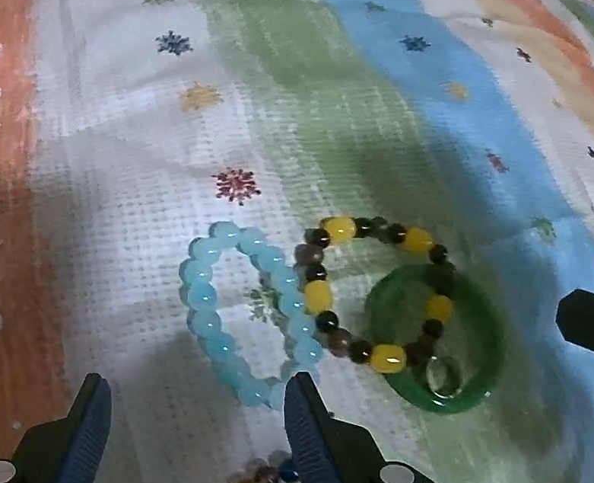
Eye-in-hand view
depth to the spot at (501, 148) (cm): 30.8
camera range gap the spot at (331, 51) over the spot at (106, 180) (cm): 10.4
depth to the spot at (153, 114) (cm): 22.8
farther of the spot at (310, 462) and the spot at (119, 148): spot at (119, 148)
